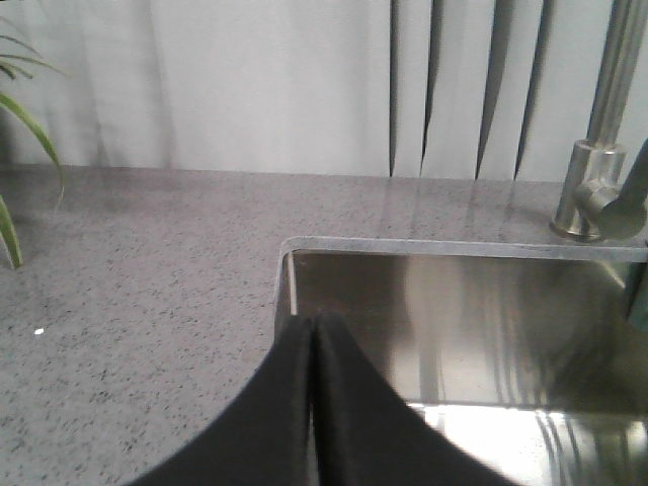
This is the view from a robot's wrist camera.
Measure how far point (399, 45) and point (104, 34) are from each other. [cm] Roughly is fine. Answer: They're about 34 cm apart.
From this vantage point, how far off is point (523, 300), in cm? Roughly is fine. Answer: Around 51 cm.
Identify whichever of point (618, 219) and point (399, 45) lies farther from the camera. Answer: My answer is point (399, 45).
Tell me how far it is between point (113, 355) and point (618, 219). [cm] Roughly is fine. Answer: Best guess: 42 cm.
